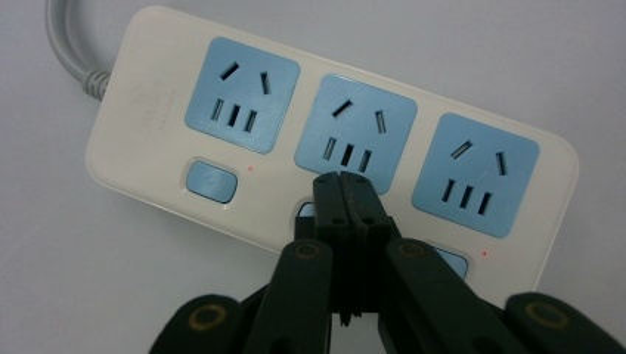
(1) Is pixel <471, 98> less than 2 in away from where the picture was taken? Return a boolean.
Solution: false
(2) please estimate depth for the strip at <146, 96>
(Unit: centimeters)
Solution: 11.5 cm
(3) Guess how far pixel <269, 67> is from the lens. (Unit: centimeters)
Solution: 11.2 cm
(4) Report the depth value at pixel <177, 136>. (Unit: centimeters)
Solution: 11.4 cm
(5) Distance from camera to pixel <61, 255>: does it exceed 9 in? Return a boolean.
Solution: false
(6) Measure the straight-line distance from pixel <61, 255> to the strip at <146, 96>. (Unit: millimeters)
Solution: 93 mm
